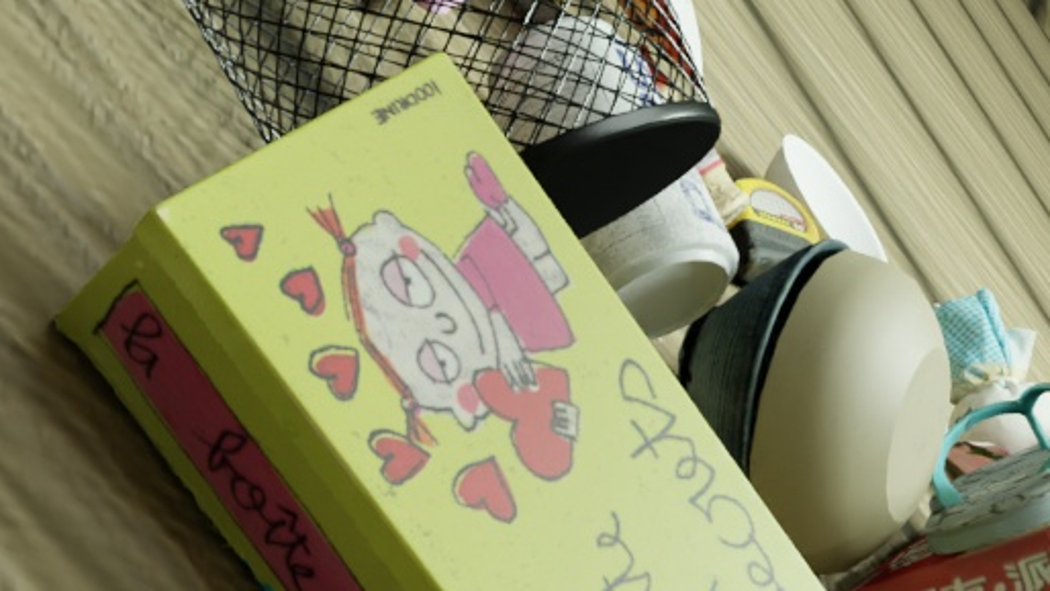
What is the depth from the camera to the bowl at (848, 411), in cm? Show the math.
Opposite edges: (903, 269), (815, 572)
Physical size across the line of sight ≈ 14.4 cm
Size in the image = √((903 - 815)² + (572 - 269)²) = 316 px
Focal length ≈ 1870 px
Distance from the camera = focal length · physical size / size in the image = 1870 · 14.4 / 316 = 85.2 cm
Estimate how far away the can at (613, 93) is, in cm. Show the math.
Opposite edges: (534, 26), (719, 302)
Physical size across the line of sight ≈ 14.9 cm
Size in the image = √((719 - 534)² + (302 - 26)²) = 332 px
Distance from the camera = focal length · physical size / size in the image = 1870 · 14.9 / 332 = 83.9 cm
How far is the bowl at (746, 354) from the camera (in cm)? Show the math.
Opposite edges: (837, 241), (739, 466)
Physical size across the line of sight ≈ 11.3 cm
Size in the image = √((837 - 739)² + (466 - 241)²) = 245 px
Distance from the camera = focal length · physical size / size in the image = 1870 · 11.3 / 245 = 86.2 cm
